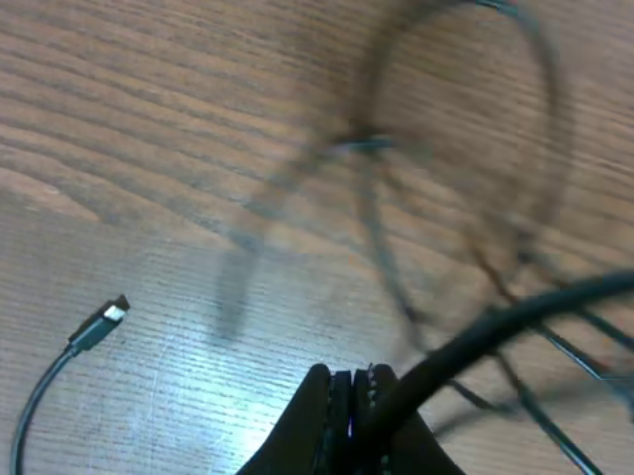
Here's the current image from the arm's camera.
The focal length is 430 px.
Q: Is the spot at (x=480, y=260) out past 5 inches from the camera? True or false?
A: True
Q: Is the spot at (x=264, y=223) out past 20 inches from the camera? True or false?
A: False
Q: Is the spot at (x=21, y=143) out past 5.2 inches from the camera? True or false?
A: True
